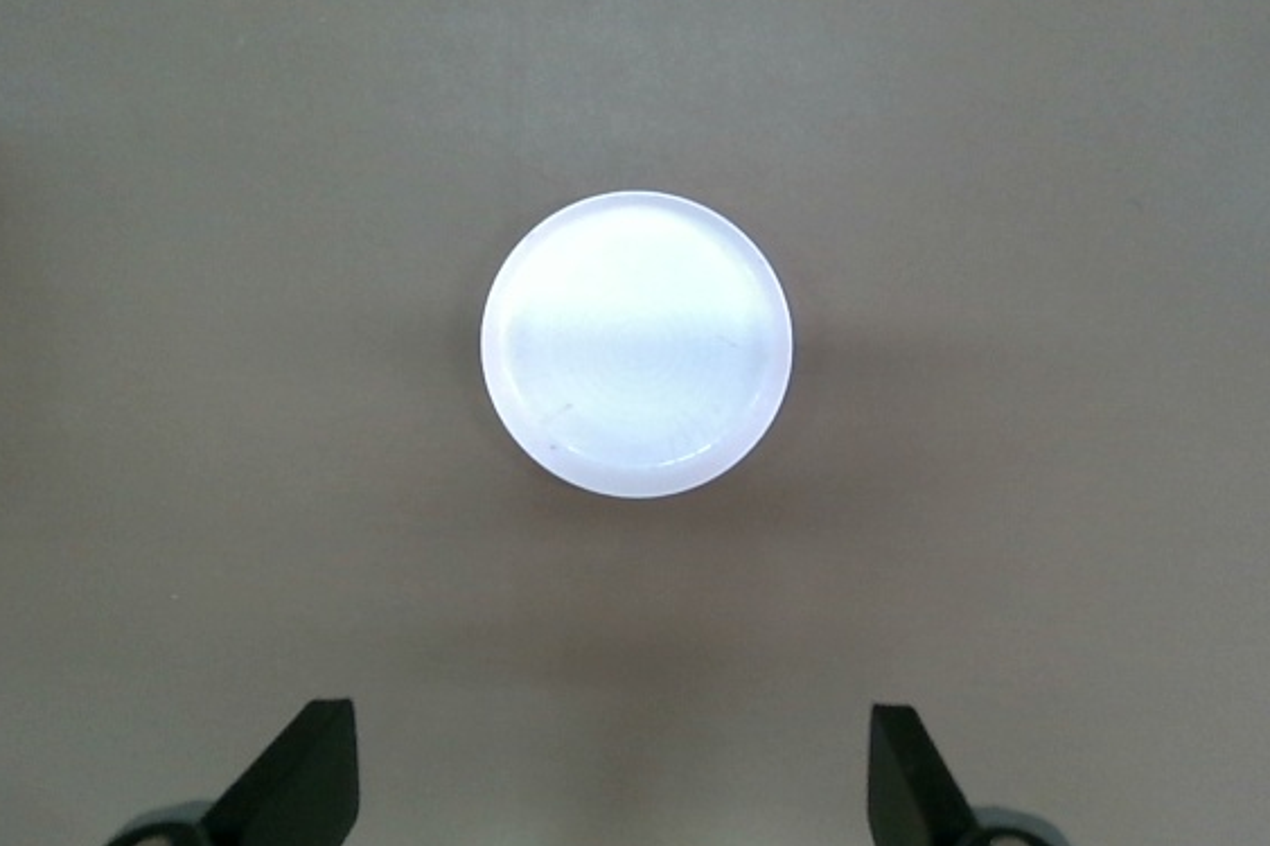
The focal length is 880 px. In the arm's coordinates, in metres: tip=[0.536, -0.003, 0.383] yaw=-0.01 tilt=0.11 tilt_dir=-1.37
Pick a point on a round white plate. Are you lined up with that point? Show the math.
Round white plate: at (637, 344)
Where the gripper would land: (642, 371)
Gap right in the image: about -0.002 m
Gap up in the image: about 0.017 m
Image right, in the arm's axes = (cos(yaw), sin(yaw)) = (cos(-0.01), sin(-0.01)) = (1.000, -0.010)
Image up, in the arm's axes = (-sin(yaw), cos(yaw)) = (0.010, 1.000)
Move = gap right * image right + gap up * image up = -0.002 * (1.000, -0.010) + 0.017 * (0.010, 1.000) = (-0.002, 0.017) m
Target = tip + move = (0.536, -0.003) + (-0.002, 0.017) = (0.534, 0.014) m
Distance to move = sqrt((-0.002)^2 + 0.017^2) = 0.017 m
Lined up (within 0.02 m)? 0.017 < 0.02, so yes
